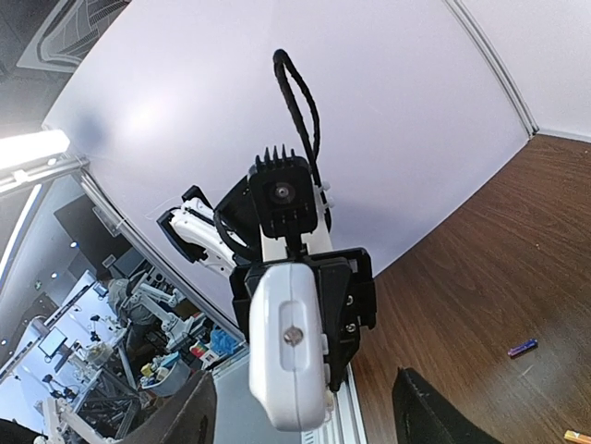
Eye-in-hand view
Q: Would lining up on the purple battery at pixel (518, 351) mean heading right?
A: Yes
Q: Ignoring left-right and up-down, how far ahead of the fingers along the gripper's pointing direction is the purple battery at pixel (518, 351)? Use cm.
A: 16.8 cm or so.
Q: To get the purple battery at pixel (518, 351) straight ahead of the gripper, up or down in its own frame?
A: You'd move down.
